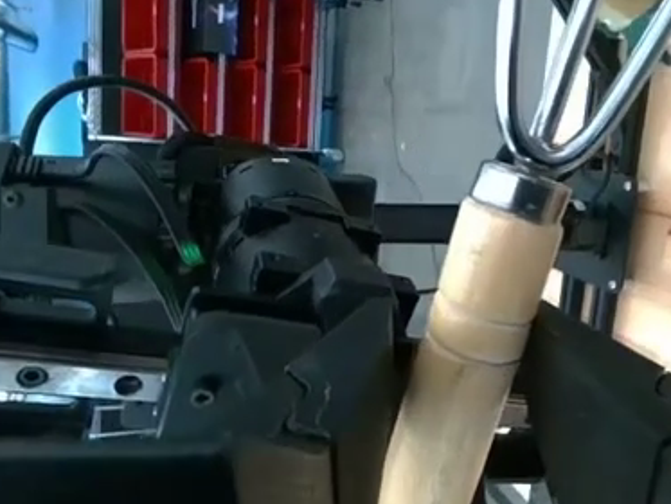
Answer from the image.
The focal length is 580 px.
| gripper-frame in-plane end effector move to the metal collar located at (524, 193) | right by 1 cm, up by 3 cm |
